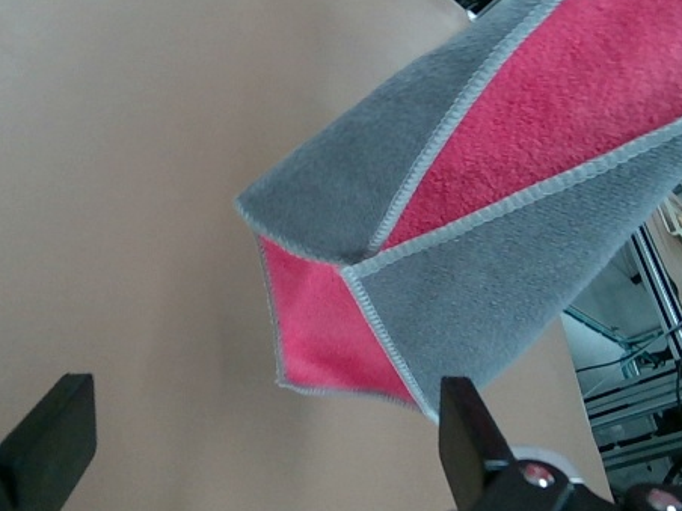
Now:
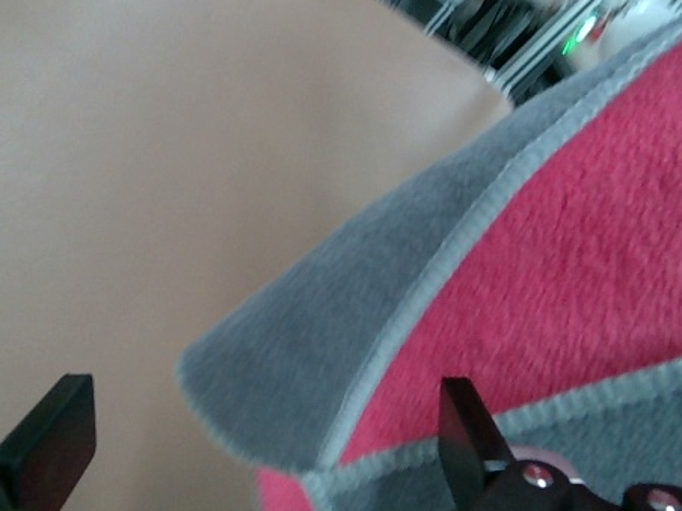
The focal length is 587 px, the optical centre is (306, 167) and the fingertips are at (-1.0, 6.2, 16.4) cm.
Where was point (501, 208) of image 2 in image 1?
[492, 76]
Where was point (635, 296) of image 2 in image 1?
[551, 127]
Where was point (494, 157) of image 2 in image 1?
[486, 43]
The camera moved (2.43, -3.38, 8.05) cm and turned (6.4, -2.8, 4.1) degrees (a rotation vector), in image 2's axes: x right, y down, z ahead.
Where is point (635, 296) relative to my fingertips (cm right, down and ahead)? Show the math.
Match in image 1: (551, 127)
Lens distortion: small
Corrected for the turn = (551, 127) rotated by (-6.4, 2.8, -4.1) degrees = (583, 174)
Parallax in y = 174 − 296 = -122 px
Pixels from centre = 174 − 167 = 7 px
Depth = (focal length × move down − pixels from centre × move ahead) / parallax = (587 × (-3.38) − 7 × 8.05) / (-122) = (-1984.06 − 56.35) / (-122) = -2040.41 / (-122) = 16.7 cm
Right of the camera = (x − centre x) × depth / focal length = (635 − 306) × 16.7 / 587 = 9.4 cm
Down from the camera = (y − centre y) × depth / focal length = (296 − 167) × 16.7 / 587 = 3.7 cm
From the fingertips = (right, down, depth) − fingertips = (9.4, 3.7, 16.7) − (-1.0, 6.2, 16.4) = (10.4, -2.5, 0.3) cm
Between the fingers? no
